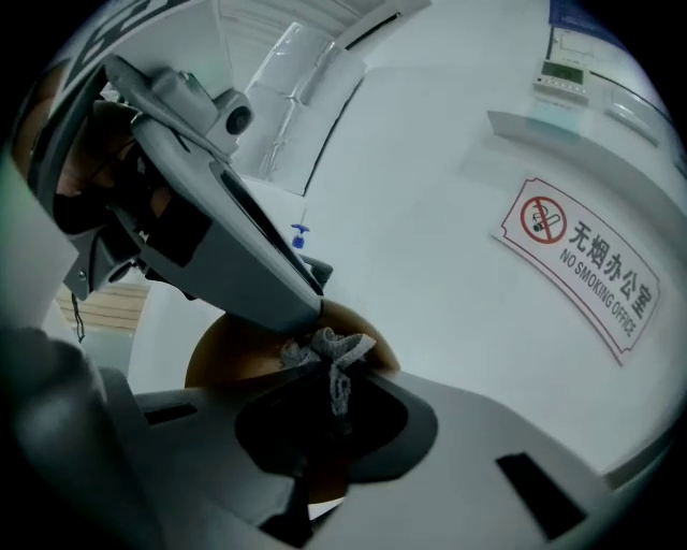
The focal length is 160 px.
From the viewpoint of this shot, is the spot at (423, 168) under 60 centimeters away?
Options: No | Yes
Yes
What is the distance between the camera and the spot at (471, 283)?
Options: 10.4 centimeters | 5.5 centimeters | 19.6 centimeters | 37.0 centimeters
19.6 centimeters
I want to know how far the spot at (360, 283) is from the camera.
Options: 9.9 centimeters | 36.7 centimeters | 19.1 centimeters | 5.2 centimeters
36.7 centimeters
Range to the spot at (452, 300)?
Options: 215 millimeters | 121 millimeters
215 millimeters
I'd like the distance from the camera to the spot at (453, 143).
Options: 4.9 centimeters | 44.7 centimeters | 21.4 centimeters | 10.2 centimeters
21.4 centimeters
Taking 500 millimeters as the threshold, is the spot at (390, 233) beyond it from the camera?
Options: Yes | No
No
